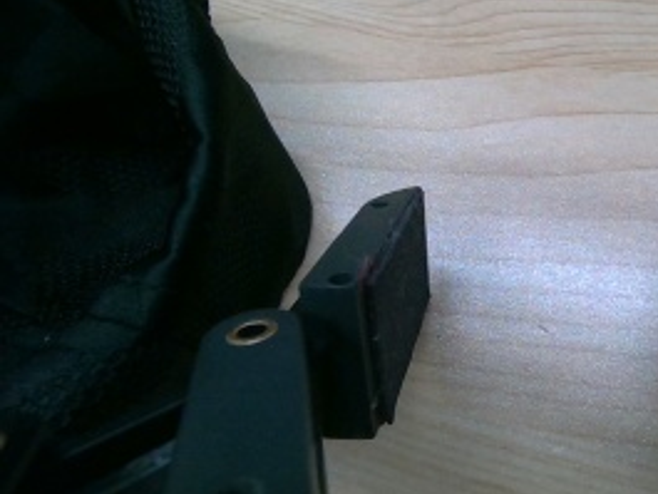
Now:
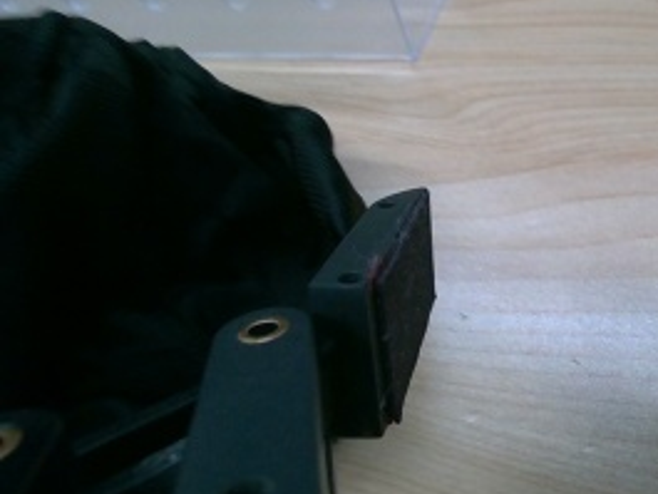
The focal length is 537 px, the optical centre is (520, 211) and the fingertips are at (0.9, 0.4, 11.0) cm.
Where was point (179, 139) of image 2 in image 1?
out of view
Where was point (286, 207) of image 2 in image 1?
[129, 92]
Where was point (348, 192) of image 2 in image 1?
[224, 72]
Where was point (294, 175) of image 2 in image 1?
[139, 42]
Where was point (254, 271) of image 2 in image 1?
[84, 187]
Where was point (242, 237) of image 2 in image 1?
[52, 131]
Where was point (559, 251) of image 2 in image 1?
[526, 181]
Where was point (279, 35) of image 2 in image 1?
out of view
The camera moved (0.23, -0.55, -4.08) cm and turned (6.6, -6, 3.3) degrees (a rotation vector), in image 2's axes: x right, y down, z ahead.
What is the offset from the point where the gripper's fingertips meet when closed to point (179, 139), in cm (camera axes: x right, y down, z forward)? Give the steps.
Match in image 1: out of view, so can't triangulate
Estimated depth ≈ 12.7 cm
Right of the camera = (x - centre x) * depth / focal length = (179 - 520) * 12.7 / 537 = -8.1 cm
Down from the camera = (y - centre y) * depth / focal length = (139 - 211) * 12.7 / 537 = -1.7 cm
Offset = (right, down, depth) - fingertips = (-8.1, -1.7, 12.7) - (0.9, 0.4, 11.0) = (-9.0, -2.1, 1.7) cm
If I closed now, would that point be between the fingertips? no
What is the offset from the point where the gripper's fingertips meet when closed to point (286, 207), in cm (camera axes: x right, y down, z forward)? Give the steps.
Match in image 1: (129, 92)
Lens distortion: small
Corrected for the turn = (129, 92) rotated by (-6.6, 6, -3.3) degrees = (211, 180)
Parallax in x = 211 - 286 = -75 px
Pixels from centre = 211 - 520 = -309 px
Depth = (focal length * move right - pixels from centre * move ahead) / parallax = (537 * 0.23 - (-309) * (-4.08)) / (-75) = (123.51 - 1260.72) / (-75) = -1137.21 / (-75) = 15.2 cm
Right of the camera = (x - centre x) * depth / focal length = (286 - 520) * 15.2 / 537 = -6.6 cm
Down from the camera = (y - centre y) * depth / focal length = (207 - 211) * 15.2 / 537 = -0.1 cm
Offset = (right, down, depth) - fingertips = (-6.6, -0.1, 15.2) - (0.9, 0.4, 11.0) = (-7.5, -0.5, 4.2) cm
If I closed now, would that point be between the fingertips? no
